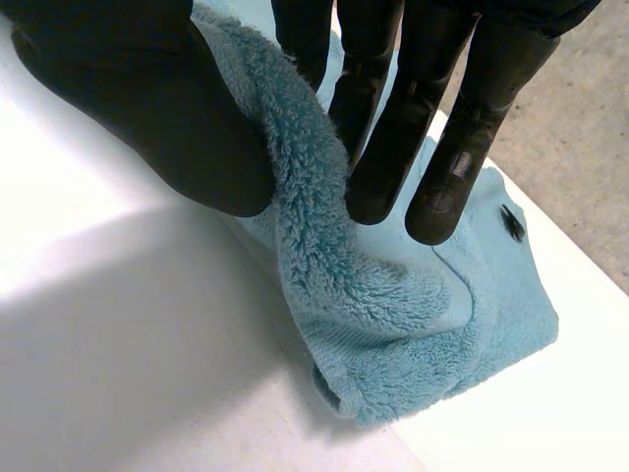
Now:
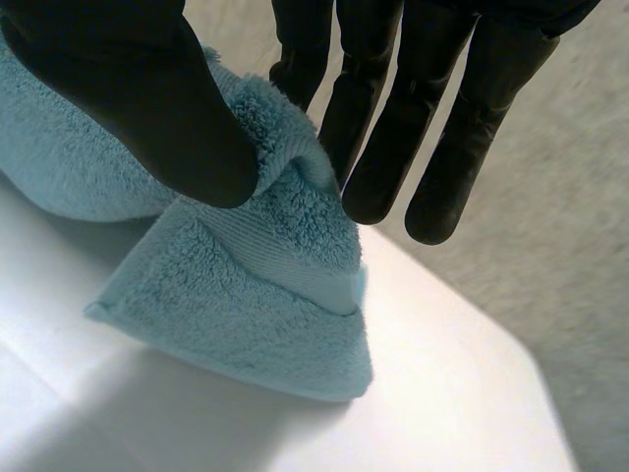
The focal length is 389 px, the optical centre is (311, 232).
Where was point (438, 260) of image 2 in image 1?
[589, 247]
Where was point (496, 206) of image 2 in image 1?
out of view
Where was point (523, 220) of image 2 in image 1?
out of view
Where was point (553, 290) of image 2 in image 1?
out of view
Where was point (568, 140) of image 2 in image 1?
out of view
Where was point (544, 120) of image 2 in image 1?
out of view
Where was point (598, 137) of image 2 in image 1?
out of view
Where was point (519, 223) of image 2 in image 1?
out of view
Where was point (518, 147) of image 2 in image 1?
out of view
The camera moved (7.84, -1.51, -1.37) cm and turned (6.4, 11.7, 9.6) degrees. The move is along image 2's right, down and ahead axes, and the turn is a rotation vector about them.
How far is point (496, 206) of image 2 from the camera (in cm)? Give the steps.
In image 1: out of view, so can't triangulate
Depth ~ 60.4 cm
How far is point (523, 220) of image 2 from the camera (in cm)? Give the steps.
In image 1: out of view, so can't triangulate
Depth ~ 59.7 cm
